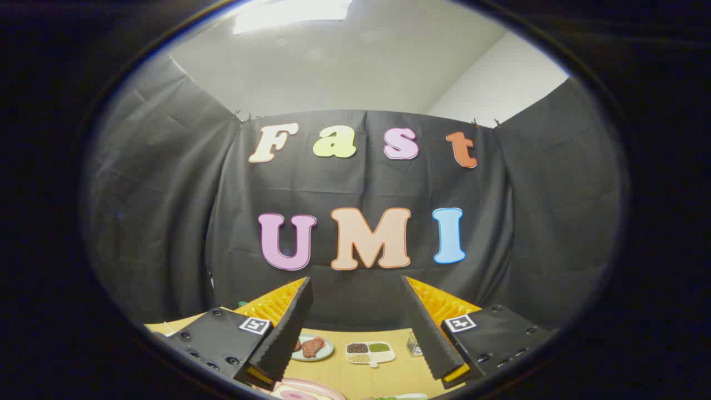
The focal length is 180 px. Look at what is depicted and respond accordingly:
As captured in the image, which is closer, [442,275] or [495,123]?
[442,275]

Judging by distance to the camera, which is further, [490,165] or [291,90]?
[291,90]

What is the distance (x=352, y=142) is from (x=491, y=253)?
3.154 ft

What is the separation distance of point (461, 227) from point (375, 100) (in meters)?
1.806

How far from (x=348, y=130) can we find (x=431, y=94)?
57.80 inches

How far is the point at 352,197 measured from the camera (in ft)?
2.635

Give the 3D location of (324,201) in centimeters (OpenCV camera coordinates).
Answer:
(-15.8, -3.0, 80.1)

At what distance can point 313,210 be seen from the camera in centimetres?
79.2

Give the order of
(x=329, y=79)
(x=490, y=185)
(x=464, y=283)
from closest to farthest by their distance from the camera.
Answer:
(x=464, y=283) < (x=490, y=185) < (x=329, y=79)

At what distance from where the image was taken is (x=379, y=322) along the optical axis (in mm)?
676

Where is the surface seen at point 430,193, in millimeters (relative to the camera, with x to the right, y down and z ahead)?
(328, -75, 800)

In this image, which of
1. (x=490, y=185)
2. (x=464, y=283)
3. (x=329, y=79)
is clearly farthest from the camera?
(x=329, y=79)

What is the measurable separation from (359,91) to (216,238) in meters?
1.993

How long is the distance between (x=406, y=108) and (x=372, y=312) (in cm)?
227.0

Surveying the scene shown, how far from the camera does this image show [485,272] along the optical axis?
69.4cm

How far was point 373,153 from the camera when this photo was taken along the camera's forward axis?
0.859m

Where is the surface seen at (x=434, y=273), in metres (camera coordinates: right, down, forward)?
(0.333, 0.343, 0.722)

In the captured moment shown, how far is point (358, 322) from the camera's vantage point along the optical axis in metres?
0.679

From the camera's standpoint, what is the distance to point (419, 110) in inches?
72.09

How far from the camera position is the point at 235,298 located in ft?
2.138

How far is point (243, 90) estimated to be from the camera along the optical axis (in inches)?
51.97

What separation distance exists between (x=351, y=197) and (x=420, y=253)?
1.371ft

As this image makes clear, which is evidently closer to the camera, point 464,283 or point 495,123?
point 464,283
